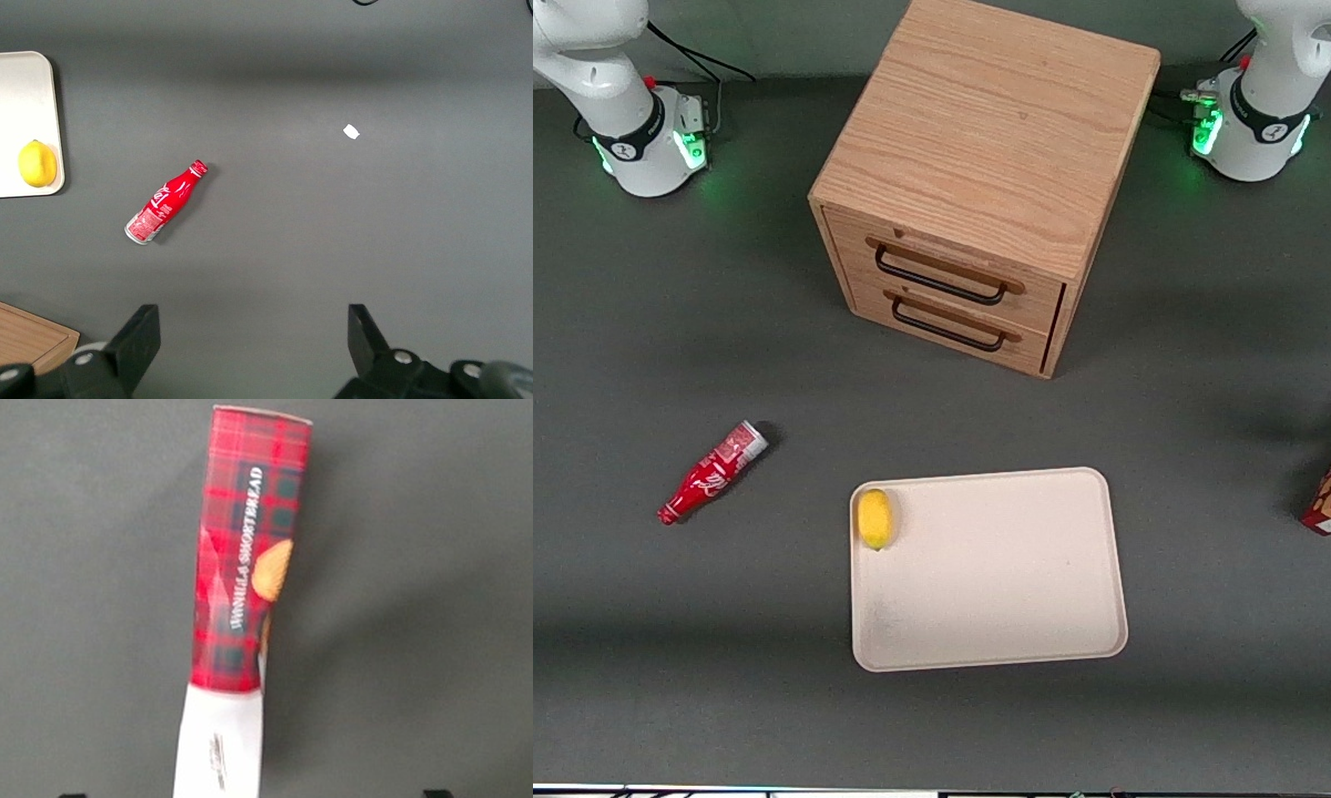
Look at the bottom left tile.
Find out if the box seen at 240,608 is farther than 430 mm from the camera
Answer: No.
Could you estimate how far the spot at pixel 164,734 is from the camera? Use millimetres. No need to be exact.
Answer: 360 mm.
What's the distance from my viewpoint to the spot at pixel 321,714? Use millimetres. No need to be exact.
Answer: 362 mm.
What's the distance to the spot at pixel 378,522 from the camera position? Use millimetres. No need to be exact.
Answer: 338 mm.
Quick one: depth of the spot at pixel 166,732? Use millimetres. No need to be exact.
Answer: 360 mm.
Does the spot at pixel 125,548 fall at a range of less than 600 mm from the camera?
Answer: Yes.
